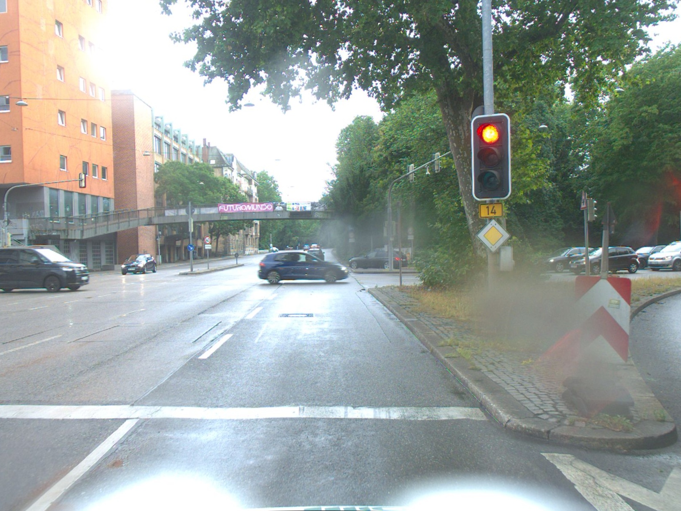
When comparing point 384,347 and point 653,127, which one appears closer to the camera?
point 384,347

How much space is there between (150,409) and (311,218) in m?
70.2

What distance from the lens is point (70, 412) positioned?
21.1 feet

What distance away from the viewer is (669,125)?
57.3 m

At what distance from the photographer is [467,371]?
8296 millimetres

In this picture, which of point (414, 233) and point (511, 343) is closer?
point (511, 343)

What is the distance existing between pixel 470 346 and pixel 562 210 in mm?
63298

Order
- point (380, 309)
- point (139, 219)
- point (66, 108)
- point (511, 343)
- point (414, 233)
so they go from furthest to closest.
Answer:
1. point (139, 219)
2. point (66, 108)
3. point (414, 233)
4. point (380, 309)
5. point (511, 343)

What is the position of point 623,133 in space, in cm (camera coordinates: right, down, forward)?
(2374, -974, 5830)

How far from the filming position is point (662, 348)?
36.8 feet

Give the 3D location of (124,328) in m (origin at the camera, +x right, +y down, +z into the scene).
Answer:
(-4.38, 1.42, 13.87)

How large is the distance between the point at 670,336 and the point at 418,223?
1992 inches

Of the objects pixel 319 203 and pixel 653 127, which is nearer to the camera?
pixel 653 127

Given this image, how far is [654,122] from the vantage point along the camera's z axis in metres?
58.0

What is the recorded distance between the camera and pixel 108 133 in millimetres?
72329

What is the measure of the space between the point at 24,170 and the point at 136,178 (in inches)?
893

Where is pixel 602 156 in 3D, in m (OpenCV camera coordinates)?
(23.24, -8.37, 61.72)

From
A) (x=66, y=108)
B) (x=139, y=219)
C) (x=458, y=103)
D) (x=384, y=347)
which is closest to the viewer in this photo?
(x=384, y=347)

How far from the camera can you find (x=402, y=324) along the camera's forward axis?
13.7 meters

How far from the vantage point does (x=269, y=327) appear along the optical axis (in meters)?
13.8

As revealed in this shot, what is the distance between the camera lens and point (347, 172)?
71509mm

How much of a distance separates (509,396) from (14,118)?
58493 millimetres

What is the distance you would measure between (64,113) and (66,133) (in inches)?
68.6
